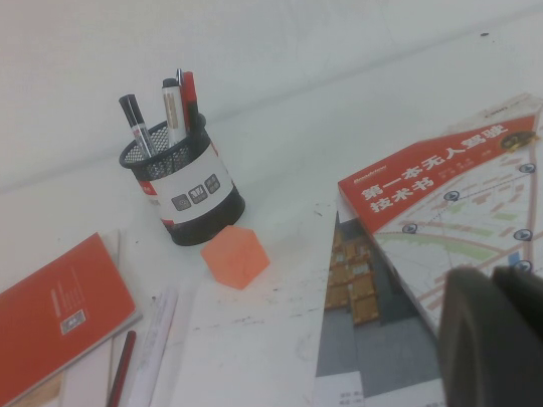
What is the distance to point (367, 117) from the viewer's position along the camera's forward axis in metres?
0.654

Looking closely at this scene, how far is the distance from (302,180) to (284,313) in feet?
0.625

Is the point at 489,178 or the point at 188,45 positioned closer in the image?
the point at 489,178

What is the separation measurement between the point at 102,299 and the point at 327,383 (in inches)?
10.31

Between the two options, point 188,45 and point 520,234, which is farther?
point 188,45

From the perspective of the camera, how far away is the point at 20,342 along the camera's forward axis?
0.543 metres

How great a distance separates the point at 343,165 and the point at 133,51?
0.386 meters

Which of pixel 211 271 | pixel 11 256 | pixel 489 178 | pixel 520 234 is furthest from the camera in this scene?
pixel 11 256

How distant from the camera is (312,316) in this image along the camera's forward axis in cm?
41.9

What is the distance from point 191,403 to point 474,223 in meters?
0.217

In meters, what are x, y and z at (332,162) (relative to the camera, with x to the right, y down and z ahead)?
(0.060, -0.041, 0.600)

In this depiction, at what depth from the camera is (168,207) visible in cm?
55.3

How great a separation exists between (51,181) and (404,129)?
59.6 cm

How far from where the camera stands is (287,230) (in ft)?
1.732

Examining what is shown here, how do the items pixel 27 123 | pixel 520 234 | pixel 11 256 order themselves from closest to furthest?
pixel 520 234 < pixel 11 256 < pixel 27 123

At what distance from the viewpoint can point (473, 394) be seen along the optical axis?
0.099 meters

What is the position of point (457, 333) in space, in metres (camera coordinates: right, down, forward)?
(0.033, 0.023, 0.110)

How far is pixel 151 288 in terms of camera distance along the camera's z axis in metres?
0.542

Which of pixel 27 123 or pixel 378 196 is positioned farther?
pixel 27 123

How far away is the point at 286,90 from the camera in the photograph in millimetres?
815

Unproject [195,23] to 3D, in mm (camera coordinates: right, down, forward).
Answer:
(-98, -232, 781)

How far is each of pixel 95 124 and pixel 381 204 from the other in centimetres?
57.3

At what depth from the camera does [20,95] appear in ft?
2.917
